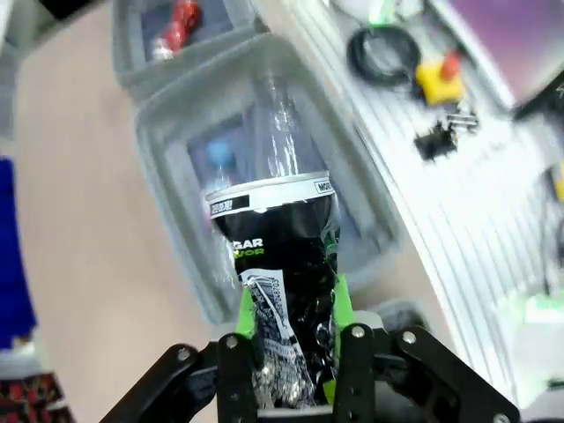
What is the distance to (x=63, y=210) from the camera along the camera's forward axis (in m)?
0.437

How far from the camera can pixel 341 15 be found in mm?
614

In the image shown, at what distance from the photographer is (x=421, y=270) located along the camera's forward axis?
1.269ft

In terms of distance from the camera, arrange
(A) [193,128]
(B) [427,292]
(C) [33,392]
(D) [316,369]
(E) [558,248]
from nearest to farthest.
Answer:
1. (D) [316,369]
2. (B) [427,292]
3. (A) [193,128]
4. (E) [558,248]
5. (C) [33,392]

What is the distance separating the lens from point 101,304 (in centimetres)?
40.3

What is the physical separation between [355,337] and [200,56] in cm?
41.7

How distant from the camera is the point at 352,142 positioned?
1.056 feet

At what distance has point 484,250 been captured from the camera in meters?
0.514

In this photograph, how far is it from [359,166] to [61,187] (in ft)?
1.529

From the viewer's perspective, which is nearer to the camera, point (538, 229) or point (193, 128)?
point (193, 128)

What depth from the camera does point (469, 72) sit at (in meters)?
0.575

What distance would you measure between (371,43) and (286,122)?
13.10 inches

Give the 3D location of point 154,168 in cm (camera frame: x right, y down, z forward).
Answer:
(-14.9, -5.5, 35.1)

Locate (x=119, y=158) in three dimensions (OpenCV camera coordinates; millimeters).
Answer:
(-252, -90, 445)

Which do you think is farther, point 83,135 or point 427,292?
point 83,135

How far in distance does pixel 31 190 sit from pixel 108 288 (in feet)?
0.839

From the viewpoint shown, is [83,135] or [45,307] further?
[83,135]

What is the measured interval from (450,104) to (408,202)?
0.781 feet

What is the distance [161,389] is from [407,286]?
36.0cm

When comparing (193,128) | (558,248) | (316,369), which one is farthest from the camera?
(558,248)

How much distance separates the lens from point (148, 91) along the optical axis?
0.421 m

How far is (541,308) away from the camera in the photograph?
43.2cm

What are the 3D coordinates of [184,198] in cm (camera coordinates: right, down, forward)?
(-12.9, -2.3, 40.9)
